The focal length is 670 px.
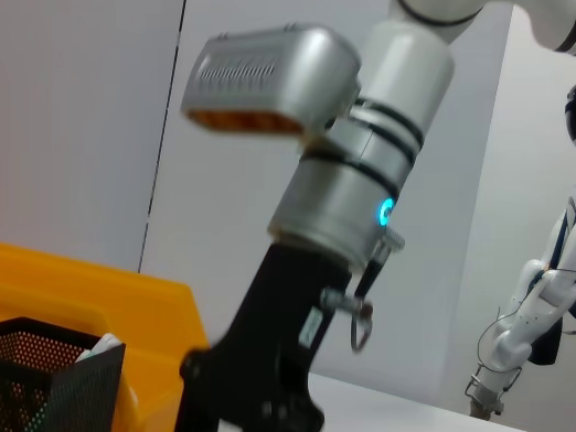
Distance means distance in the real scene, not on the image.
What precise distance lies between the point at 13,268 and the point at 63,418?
0.912ft

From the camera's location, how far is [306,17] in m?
0.826

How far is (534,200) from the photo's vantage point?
2.424 metres

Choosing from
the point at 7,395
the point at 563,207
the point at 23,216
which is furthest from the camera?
the point at 563,207

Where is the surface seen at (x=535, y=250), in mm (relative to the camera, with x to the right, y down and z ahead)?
(877, 123, 2421)

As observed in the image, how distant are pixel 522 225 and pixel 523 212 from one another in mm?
48

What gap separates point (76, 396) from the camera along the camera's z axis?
1.093 ft

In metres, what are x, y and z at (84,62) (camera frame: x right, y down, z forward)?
(-0.208, -0.158, 0.686)

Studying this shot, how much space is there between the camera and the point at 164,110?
34.53 inches

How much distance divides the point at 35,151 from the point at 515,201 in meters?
2.090

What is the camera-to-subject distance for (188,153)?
86.8cm

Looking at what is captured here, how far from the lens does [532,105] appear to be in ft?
7.969

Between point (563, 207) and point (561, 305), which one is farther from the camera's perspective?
point (563, 207)

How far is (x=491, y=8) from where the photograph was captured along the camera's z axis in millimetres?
771

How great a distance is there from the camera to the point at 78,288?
55.2 cm

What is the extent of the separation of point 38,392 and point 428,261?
0.544 m

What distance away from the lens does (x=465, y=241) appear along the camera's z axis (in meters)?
0.771

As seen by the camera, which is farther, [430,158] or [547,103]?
[547,103]

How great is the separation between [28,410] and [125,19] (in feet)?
1.758

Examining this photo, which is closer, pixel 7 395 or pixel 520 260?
pixel 7 395

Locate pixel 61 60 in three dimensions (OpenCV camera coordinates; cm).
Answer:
(-21.9, -15.1, 64.9)

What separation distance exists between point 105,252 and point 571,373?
6.822 ft

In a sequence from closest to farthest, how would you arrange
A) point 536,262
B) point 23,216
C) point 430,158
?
1. point 23,216
2. point 430,158
3. point 536,262
